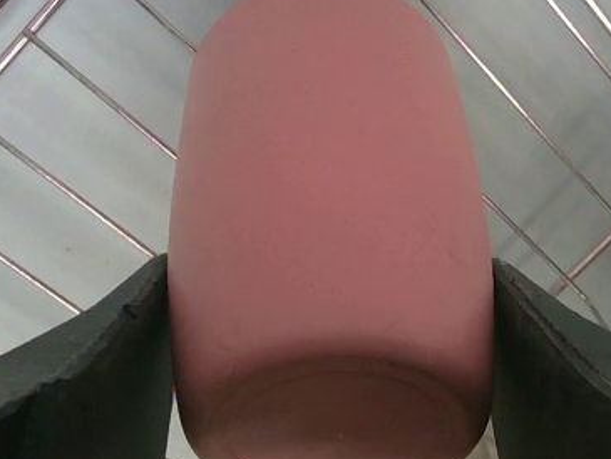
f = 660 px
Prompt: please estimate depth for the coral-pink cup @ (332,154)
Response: Close to 117 millimetres.

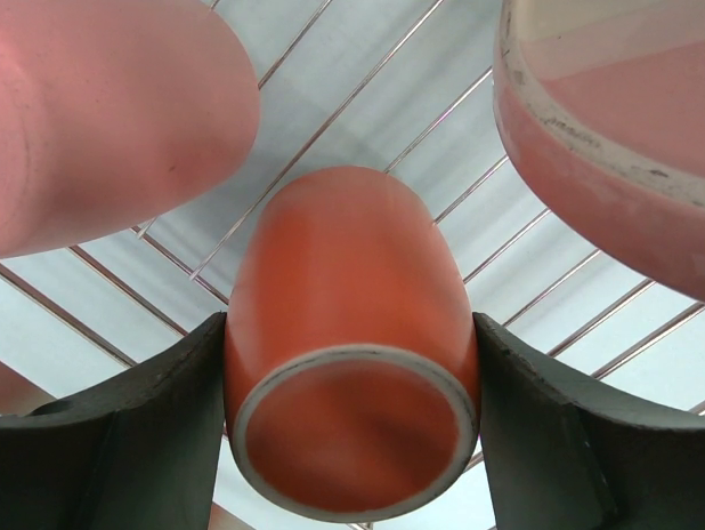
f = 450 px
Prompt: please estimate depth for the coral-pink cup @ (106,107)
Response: Close to 94 millimetres.

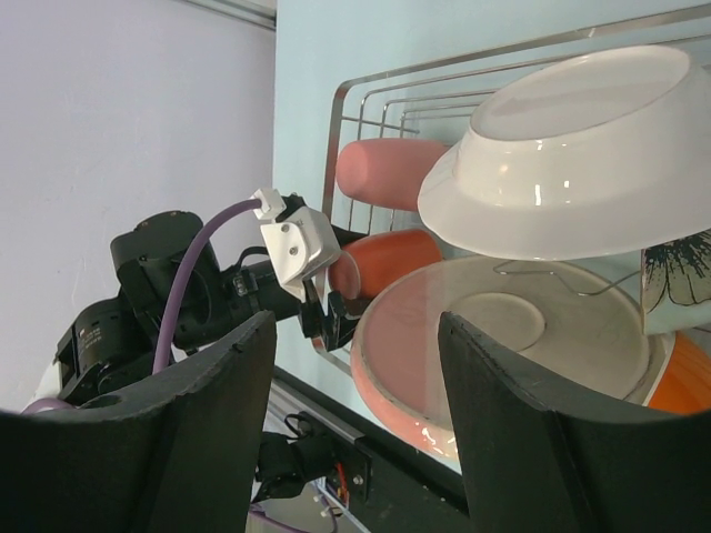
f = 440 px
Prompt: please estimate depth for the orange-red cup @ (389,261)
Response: Close to 380 millimetres.

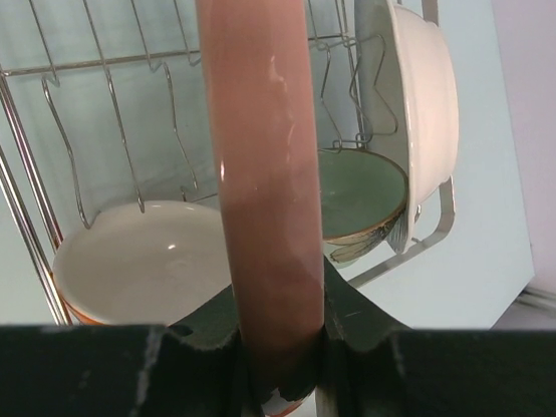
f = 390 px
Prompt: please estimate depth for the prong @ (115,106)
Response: Close to 297 millimetres.

